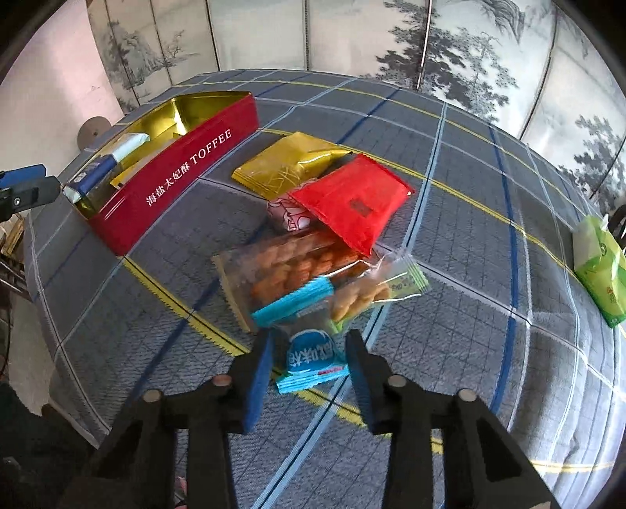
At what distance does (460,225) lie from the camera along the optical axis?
0.180 metres

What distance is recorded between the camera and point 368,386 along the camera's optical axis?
75 mm

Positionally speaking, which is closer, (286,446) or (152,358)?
(286,446)

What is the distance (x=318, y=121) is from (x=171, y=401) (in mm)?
324

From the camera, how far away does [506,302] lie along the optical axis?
141 mm

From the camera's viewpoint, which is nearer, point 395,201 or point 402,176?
point 395,201

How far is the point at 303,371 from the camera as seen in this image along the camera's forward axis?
0.361 ft

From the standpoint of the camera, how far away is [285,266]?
138 mm

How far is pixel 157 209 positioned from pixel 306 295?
168 millimetres

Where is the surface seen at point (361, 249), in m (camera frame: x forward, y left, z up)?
(0.137, -0.031, 0.013)

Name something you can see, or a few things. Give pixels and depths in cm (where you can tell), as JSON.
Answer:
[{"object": "gold packet", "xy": [285, 168], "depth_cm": 19.2}, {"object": "red packet", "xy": [352, 204], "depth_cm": 14.7}, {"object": "blue packet", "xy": [310, 360], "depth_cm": 11.3}, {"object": "red toffee tin", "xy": [183, 176], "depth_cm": 19.9}, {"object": "green tissue pack", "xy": [598, 269]}]

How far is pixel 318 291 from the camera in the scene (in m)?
0.126

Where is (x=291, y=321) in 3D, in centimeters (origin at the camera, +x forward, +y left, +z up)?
(12.3, 0.9, -2.6)

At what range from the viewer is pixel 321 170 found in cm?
20.5

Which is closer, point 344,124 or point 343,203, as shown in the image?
point 343,203

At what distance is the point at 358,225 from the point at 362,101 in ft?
1.026

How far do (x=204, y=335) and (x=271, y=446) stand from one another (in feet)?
0.255

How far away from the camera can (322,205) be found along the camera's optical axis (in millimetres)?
141
